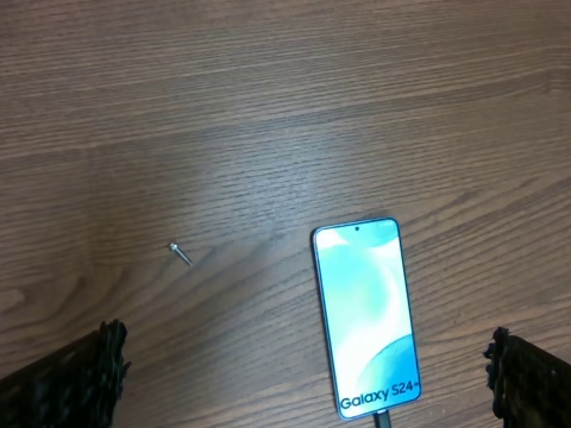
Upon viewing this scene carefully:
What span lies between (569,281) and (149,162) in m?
0.40

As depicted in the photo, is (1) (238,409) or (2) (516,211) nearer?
(1) (238,409)

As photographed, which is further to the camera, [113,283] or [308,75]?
[308,75]

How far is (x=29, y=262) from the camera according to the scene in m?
0.28

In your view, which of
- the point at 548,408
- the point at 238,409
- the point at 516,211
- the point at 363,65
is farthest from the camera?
the point at 516,211

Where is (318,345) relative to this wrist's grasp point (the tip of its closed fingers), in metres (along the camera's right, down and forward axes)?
(0.022, 0.073, 0.219)

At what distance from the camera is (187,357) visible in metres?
0.29

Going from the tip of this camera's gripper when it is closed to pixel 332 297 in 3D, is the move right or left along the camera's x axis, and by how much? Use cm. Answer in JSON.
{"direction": "right", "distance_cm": 3.3}

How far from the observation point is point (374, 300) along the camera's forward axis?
12.36 inches

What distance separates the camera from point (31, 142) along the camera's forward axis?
0.28 m

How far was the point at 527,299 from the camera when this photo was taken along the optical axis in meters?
0.35

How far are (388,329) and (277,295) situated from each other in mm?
97

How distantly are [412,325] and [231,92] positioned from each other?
0.793 ft

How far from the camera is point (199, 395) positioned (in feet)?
0.97

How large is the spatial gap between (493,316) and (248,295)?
0.745 ft

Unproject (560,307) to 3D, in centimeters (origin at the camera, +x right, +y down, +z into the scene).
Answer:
(27.0, 9.2, 35.9)

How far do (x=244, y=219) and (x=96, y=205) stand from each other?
106 mm

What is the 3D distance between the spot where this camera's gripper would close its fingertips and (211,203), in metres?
0.22

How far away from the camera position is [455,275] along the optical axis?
0.34 metres

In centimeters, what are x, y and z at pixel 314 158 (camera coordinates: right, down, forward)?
(2.4, -4.5, 31.8)

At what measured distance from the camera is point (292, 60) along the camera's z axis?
1.041 ft

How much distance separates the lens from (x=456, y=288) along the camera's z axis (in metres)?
0.34

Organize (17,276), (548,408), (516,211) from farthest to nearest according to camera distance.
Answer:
(516,211), (17,276), (548,408)

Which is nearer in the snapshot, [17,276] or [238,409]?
[17,276]

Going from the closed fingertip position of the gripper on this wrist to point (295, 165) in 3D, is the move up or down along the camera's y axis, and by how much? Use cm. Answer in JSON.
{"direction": "up", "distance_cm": 7.3}

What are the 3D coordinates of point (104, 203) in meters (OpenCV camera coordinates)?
(-0.131, -0.007, 0.288)

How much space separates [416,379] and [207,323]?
180 mm
